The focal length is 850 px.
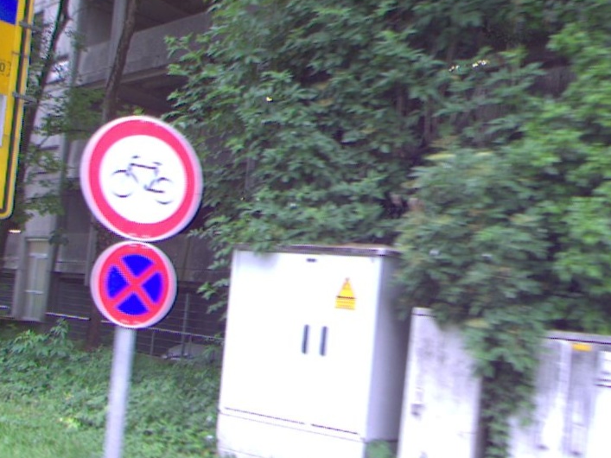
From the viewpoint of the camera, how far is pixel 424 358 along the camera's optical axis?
227 inches

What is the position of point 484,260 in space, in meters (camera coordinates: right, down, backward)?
(1.16, 0.19, -5.45)

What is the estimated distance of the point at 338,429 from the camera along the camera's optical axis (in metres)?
6.18

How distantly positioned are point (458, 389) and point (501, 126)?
5.66 ft

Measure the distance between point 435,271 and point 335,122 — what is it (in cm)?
212

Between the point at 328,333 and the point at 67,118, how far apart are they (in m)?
18.8

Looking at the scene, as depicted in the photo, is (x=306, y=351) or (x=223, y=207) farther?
(x=223, y=207)

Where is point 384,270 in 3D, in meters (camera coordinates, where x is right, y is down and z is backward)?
(0.58, 0.29, -6.15)

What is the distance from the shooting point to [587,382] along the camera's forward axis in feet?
16.2

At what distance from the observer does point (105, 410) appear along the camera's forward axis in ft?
25.9

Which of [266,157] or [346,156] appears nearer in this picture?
[346,156]

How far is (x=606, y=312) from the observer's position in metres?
5.10

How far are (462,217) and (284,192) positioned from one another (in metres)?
2.52

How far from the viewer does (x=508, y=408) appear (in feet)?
17.2

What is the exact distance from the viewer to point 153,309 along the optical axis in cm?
447

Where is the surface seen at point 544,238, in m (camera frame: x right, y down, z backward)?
(1.55, 0.05, -5.36)

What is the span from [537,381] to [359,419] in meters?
1.44

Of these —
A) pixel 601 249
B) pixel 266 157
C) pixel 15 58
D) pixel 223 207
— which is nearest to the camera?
pixel 601 249

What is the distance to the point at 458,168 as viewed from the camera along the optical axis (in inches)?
218

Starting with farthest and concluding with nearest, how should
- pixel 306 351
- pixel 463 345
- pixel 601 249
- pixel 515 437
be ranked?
1. pixel 306 351
2. pixel 463 345
3. pixel 515 437
4. pixel 601 249

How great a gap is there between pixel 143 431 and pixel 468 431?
3208 mm

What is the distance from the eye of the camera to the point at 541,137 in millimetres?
5437
